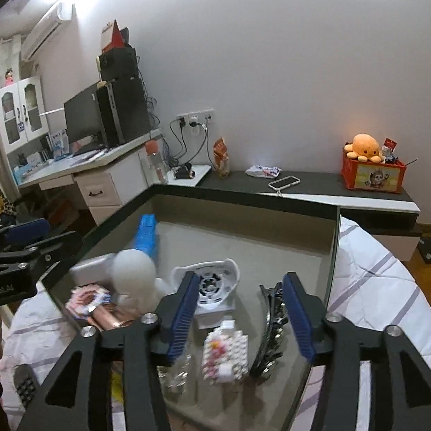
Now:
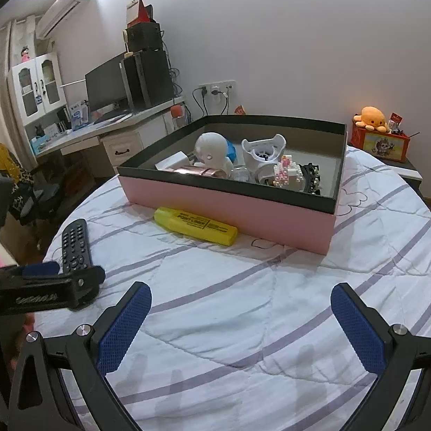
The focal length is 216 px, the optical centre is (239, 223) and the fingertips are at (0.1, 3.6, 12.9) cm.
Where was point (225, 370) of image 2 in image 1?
out of view
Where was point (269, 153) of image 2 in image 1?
[217, 280]
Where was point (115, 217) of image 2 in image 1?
[50, 336]
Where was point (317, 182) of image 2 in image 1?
[281, 335]
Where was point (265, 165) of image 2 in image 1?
[205, 313]
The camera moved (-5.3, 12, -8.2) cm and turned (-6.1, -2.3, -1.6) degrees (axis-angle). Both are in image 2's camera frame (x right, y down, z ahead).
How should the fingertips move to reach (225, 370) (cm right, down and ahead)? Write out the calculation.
Match in image 1: out of view, so can't triangulate
Depth by eye ~ 11.6 cm
Right of the camera ~ -0.9 cm
Down from the camera ~ 9.5 cm
From the fingertips = (right, down, depth) - fingertips = (-0.9, 9.5, 11.6) - (0.1, 3.6, 12.9) = (-1.0, 5.9, -1.3) cm
Between the fingers? no
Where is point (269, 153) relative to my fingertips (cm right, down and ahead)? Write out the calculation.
Match in image 1: (217, 280)
Lens distortion: small
With the camera's turn undone = (217, 280) rotated by (6.1, 2.3, 1.6) degrees = (225, 255)
Parallax in y = 255 - 153 = 102 px
Pixels from centre = 255 - 223 = 32 px
Depth = (focal length * move down - pixels from centre * move ahead) / parallax = (216 * 12 - 32 * (-8.2)) / 102 = (2592 - (-262.4)) / 102 = 2854.4 / 102 = 28.0 cm
Right of the camera ~ 4.0 cm
Down from the camera ~ -9.4 cm
From the fingertips = (right, down, depth) - fingertips = (4.0, -9.4, 28.0) - (0.1, 3.6, 12.9) = (3.9, -13.0, 15.1) cm
Between the fingers? no
